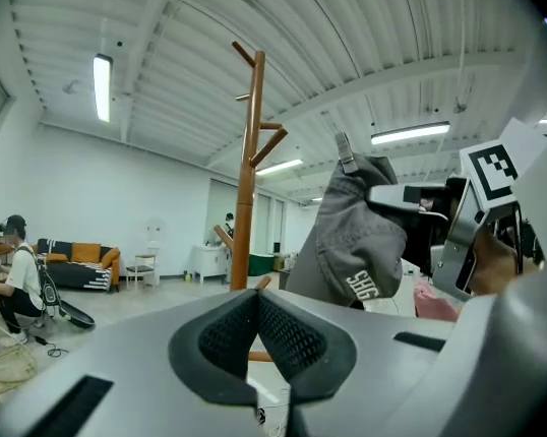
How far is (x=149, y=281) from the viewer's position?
110.88 inches

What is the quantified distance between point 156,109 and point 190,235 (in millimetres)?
3308

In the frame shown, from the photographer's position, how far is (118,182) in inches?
99.20

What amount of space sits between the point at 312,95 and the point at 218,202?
402.9 cm

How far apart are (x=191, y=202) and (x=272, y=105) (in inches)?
132.06

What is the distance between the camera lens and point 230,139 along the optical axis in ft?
10.784

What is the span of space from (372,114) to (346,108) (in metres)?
0.535

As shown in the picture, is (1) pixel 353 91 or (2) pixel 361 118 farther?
(2) pixel 361 118

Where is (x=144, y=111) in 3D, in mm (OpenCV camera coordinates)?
(-2428, -2089, 1990)

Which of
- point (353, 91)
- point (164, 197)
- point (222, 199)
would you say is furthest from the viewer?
point (222, 199)

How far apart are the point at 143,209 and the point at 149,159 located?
4.393 feet

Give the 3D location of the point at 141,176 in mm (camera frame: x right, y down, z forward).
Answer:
(-3248, -1055, 2958)

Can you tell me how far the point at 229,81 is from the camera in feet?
5.760

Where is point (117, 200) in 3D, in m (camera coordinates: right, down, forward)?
(-3.593, -0.406, 2.528)

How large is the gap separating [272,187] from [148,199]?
4.271m

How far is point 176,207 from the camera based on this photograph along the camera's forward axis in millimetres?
3721

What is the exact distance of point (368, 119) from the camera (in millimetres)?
2346

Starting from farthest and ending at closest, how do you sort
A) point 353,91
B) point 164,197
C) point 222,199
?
point 222,199, point 164,197, point 353,91

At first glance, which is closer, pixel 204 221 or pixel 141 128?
pixel 141 128

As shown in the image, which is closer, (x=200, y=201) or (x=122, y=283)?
(x=122, y=283)

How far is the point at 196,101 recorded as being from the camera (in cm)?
205.6

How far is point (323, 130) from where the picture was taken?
2.828m

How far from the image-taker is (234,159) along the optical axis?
4.047 m
